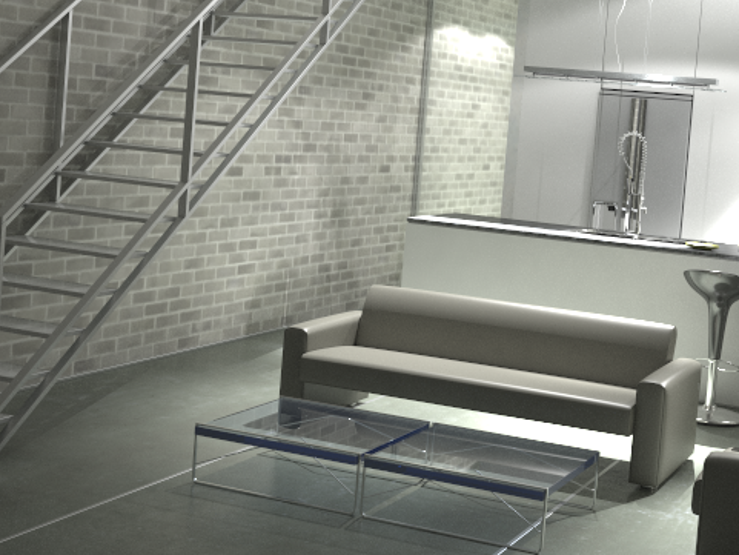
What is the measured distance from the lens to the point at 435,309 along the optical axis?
7.68 m

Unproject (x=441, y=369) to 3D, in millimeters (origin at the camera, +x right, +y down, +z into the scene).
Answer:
(374, 471, 7044)

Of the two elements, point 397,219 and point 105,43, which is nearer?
point 105,43

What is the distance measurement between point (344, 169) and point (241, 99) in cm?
174

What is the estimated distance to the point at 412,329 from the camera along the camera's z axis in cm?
770

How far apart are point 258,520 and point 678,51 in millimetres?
6201

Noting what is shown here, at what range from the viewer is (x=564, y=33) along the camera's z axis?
35.7 ft

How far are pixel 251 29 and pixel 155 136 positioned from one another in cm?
129

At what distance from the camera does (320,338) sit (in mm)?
7449

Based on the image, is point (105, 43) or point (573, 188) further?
point (573, 188)

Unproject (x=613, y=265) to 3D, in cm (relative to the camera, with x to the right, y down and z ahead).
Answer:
(161, -8, 893)

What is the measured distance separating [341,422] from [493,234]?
3136mm

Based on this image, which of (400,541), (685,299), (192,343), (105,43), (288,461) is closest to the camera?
(400,541)

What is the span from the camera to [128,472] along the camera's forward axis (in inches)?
250

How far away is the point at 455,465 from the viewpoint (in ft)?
19.1

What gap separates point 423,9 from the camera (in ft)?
39.4

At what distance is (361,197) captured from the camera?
448 inches

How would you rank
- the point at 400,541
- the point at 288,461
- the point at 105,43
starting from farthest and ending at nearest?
the point at 105,43 → the point at 288,461 → the point at 400,541

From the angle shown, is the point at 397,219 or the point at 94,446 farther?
the point at 397,219

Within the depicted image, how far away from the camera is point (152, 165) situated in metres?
8.66

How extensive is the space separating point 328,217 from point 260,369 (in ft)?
7.59

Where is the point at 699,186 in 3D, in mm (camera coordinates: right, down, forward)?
(2592, -707, 10522)

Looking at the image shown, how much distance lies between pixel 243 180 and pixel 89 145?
1890mm
